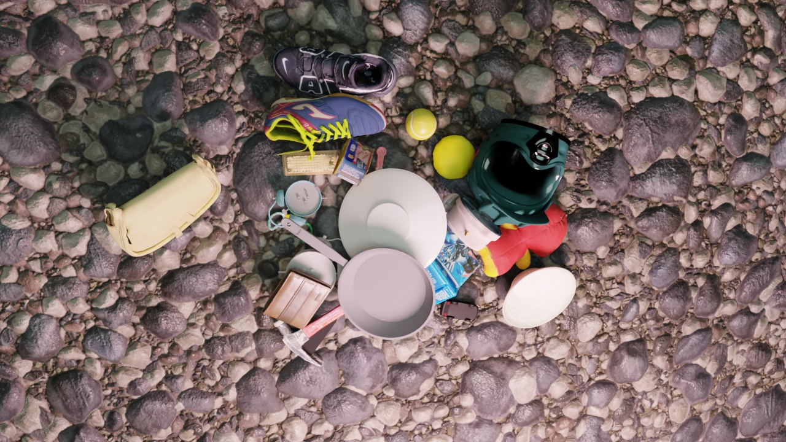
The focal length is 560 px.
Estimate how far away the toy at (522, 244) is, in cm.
123.2
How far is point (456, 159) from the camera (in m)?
1.19
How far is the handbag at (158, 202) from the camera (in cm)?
108.6
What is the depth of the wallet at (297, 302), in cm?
116.4
